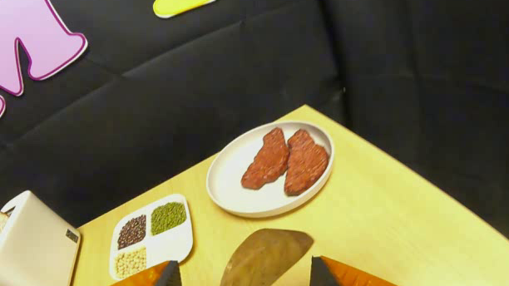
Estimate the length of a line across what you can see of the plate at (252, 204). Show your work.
Physical span ≈ 20.5 cm
Opposite edges: (207, 191), (333, 149)
Span in pixels = √((333 − 207)² + (191 − 149)²) = 133 px
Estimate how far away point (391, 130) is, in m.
0.746
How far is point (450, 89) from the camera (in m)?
0.515
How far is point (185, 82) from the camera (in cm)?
59.1
